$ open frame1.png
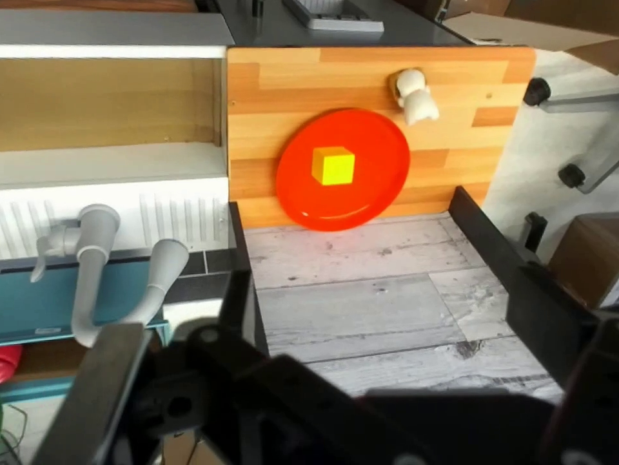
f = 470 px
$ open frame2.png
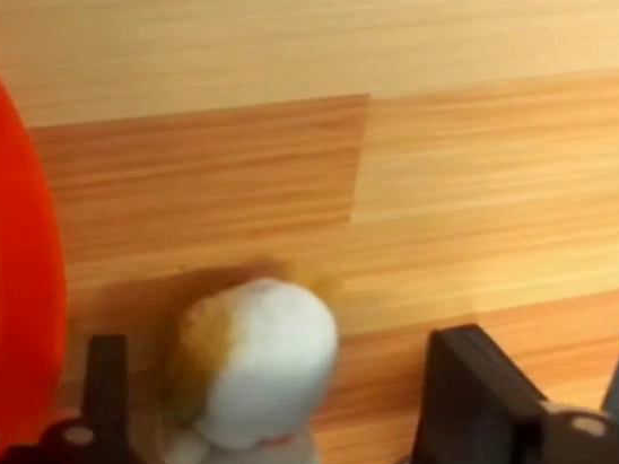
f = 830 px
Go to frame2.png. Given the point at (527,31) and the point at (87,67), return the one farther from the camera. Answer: The point at (527,31).
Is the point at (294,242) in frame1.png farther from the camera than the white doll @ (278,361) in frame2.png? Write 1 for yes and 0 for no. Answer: 1
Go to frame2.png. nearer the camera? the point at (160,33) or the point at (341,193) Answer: The point at (160,33).
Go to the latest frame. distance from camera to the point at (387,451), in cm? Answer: 23.4 cm.
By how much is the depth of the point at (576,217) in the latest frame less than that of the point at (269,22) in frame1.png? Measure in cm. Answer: 43.8 cm.
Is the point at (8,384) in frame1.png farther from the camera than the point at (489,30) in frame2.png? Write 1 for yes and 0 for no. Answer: 1
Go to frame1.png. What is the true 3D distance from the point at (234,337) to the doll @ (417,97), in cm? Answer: 55.3 cm.
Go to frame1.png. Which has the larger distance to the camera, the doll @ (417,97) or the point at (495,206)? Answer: The point at (495,206).
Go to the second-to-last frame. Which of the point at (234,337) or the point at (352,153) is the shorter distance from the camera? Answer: The point at (234,337).
